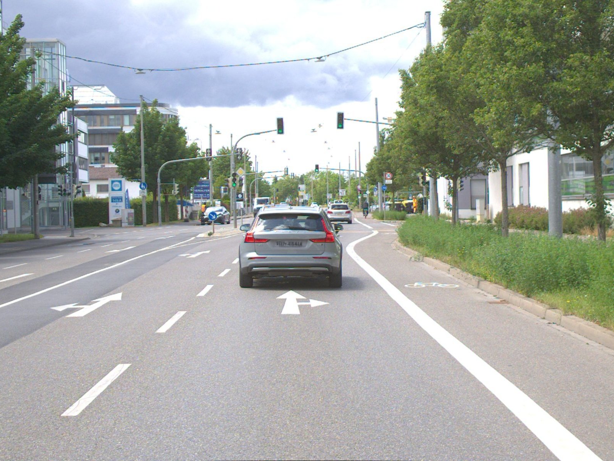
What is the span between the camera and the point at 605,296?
16985 millimetres

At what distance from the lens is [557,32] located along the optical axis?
22338 millimetres

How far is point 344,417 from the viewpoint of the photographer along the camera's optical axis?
30.1 feet

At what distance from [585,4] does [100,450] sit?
15821 millimetres

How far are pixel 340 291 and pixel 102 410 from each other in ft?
39.2

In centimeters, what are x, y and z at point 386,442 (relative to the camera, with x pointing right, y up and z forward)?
(50, -133, 830)

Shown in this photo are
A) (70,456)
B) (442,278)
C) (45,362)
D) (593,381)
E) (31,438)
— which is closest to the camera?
(70,456)

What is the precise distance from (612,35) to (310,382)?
536 inches

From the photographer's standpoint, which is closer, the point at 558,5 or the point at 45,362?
the point at 45,362

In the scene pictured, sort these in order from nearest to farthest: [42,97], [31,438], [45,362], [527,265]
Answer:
[31,438]
[45,362]
[527,265]
[42,97]

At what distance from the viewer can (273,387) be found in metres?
10.6

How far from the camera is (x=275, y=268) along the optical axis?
73.7 feet

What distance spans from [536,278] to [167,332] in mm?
6868

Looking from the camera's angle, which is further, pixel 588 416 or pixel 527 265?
pixel 527 265

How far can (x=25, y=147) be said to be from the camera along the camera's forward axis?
6181 centimetres

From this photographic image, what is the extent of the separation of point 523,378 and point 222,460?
13.9ft

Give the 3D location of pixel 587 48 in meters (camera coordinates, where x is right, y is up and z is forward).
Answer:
(4.54, 2.92, 21.29)

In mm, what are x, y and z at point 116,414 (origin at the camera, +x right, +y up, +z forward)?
(-1353, -1296, 9337)

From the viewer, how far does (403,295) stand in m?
20.7

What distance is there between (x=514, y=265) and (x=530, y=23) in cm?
426

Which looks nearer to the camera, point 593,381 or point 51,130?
point 593,381

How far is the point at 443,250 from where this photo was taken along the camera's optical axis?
3342 cm

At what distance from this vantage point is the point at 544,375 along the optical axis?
1135 centimetres
